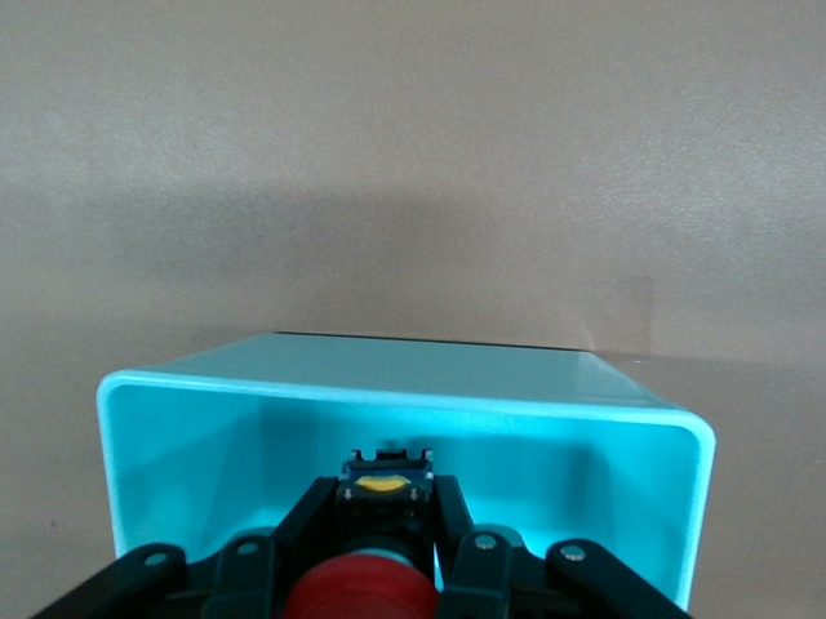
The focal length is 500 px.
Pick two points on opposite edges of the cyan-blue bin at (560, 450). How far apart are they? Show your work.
True size ≈ 14.1 cm
Edges: (101, 430), (708, 487)
Size in pixels = √((708 − 101)² + (487 − 430)²) = 610 px
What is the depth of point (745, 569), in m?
0.186
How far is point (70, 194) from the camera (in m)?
0.187
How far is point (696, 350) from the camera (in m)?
0.172
